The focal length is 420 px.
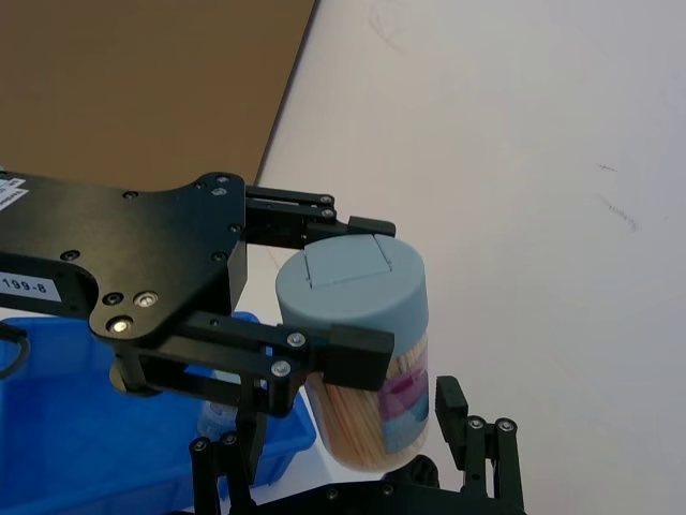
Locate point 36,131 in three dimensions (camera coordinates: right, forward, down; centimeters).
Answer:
(-41.8, 57.6, -17.4)

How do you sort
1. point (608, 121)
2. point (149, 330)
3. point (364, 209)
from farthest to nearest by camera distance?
1. point (364, 209)
2. point (608, 121)
3. point (149, 330)

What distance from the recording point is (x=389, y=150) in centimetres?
50.5

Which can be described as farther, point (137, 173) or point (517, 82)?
point (137, 173)

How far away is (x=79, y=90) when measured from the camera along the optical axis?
56.8 cm

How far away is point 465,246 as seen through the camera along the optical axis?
0.410 metres

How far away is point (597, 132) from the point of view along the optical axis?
0.317 meters

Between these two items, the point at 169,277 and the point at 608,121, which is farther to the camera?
the point at 608,121

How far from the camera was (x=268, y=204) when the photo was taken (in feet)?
0.564

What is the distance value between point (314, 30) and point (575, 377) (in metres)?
0.600

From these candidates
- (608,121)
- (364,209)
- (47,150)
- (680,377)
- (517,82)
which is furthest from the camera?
(47,150)

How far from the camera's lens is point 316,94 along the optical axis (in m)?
0.644

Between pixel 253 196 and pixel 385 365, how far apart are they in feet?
0.302

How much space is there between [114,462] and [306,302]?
0.334m

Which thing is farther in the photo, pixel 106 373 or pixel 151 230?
pixel 106 373

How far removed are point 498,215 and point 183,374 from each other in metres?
0.331

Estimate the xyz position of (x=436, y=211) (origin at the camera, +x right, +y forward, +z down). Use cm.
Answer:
(10.1, 44.1, -4.8)

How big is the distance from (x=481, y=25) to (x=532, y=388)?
1.116ft

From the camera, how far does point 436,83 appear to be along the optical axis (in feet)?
1.476

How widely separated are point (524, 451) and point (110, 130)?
0.657m

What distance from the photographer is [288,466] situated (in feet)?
1.393

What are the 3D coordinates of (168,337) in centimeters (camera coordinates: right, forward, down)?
(-4.6, 11.3, 2.1)

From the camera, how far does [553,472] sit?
331 mm
